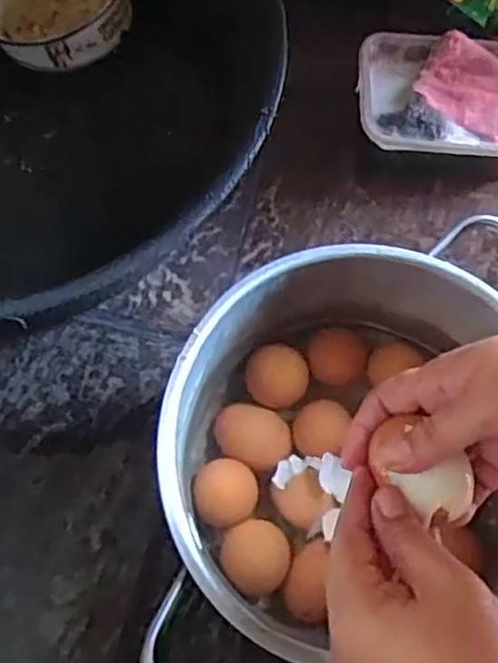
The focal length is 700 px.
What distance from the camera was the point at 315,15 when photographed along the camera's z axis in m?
0.65

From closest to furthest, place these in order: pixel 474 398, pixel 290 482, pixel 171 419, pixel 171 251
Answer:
pixel 474 398 → pixel 171 419 → pixel 290 482 → pixel 171 251

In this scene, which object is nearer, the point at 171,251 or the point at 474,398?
the point at 474,398

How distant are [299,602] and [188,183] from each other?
369 millimetres

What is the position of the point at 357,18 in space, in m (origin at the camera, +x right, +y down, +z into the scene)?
(0.106, -0.305, 0.653)

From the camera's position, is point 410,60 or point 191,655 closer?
point 191,655

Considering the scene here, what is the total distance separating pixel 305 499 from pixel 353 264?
0.16 m

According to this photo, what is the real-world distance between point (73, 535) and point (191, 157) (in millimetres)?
338

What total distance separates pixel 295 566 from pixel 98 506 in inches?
5.72

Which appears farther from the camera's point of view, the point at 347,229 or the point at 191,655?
the point at 347,229

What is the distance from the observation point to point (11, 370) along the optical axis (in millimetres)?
546

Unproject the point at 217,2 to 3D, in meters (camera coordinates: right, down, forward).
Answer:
(-0.026, -0.272, 0.558)

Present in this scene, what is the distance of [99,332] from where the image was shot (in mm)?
559

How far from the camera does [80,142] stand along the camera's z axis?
61.6cm

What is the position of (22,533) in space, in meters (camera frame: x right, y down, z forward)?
(-0.154, 0.136, 0.502)

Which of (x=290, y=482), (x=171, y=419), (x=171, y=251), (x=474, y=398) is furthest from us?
(x=171, y=251)

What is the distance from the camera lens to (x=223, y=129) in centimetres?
62.3

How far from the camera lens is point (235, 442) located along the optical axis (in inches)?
19.20

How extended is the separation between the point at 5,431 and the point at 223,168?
292 millimetres

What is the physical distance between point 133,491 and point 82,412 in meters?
0.07

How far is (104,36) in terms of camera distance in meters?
0.55

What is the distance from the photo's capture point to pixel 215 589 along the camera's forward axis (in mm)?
355

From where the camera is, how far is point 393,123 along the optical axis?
58.1 centimetres
